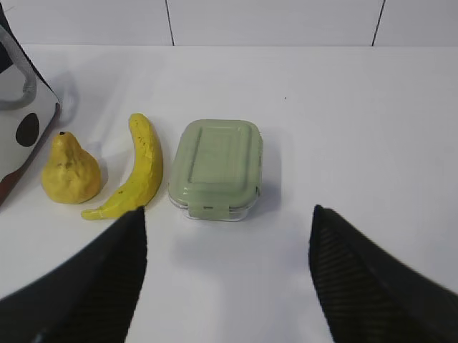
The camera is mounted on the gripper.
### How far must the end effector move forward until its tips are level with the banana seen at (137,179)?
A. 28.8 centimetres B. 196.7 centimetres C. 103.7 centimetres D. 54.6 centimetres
A

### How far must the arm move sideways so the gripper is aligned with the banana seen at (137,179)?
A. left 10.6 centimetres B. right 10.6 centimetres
A

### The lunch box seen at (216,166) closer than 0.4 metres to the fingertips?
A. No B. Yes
B

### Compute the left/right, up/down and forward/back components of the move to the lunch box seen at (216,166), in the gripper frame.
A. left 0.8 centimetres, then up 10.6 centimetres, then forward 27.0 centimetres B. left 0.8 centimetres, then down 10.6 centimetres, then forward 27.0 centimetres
B

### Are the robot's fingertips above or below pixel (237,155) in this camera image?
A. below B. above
A

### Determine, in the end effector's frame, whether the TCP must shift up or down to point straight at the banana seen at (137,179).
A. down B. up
A

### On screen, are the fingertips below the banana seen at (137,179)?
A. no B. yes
B

